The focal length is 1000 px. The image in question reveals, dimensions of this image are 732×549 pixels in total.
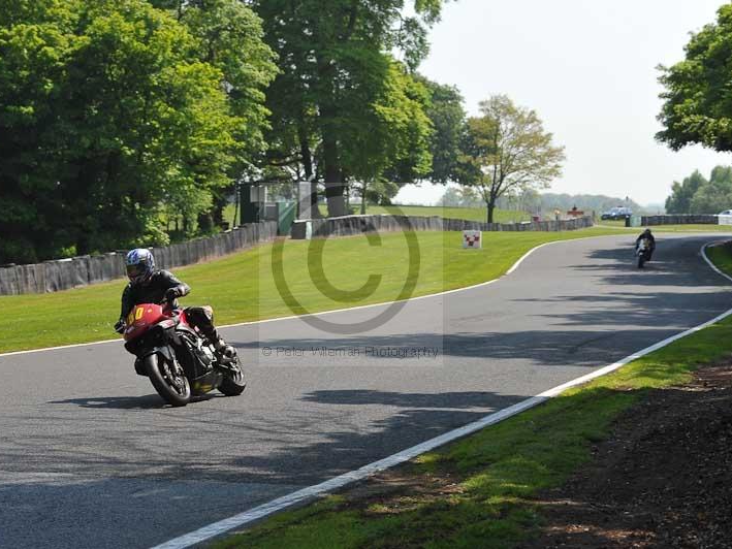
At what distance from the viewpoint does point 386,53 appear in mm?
68466

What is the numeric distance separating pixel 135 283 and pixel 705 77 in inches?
1565

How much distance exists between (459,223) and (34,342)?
56677 mm

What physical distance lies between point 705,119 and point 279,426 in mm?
38093

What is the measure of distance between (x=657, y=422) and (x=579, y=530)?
379 centimetres

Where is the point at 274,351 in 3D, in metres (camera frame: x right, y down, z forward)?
(-1.51, 1.26, 16.40)

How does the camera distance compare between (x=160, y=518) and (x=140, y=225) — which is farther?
(x=140, y=225)

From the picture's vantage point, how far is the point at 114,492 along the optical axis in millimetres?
7184

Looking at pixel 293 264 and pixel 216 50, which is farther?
pixel 216 50

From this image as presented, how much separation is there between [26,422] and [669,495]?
20.8ft

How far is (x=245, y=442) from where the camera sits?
359 inches

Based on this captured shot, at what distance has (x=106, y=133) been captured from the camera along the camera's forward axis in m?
46.8

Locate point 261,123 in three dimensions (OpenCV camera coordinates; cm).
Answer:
(-609, -883, 5823)

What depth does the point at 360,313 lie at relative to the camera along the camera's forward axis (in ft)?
78.0

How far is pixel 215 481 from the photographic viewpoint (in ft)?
24.9

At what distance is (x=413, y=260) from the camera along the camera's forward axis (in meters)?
45.3

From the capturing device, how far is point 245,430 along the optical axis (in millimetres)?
9671

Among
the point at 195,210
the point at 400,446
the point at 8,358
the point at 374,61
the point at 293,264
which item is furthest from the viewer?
the point at 374,61

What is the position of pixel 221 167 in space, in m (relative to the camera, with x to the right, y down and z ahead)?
(-7.83, -5.79, 53.98)

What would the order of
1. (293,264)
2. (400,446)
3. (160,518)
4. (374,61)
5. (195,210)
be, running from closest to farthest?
(160,518)
(400,446)
(293,264)
(195,210)
(374,61)

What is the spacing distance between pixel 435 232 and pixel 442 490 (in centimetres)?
5789

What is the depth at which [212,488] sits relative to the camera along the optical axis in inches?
290

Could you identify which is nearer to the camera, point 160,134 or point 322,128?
point 160,134
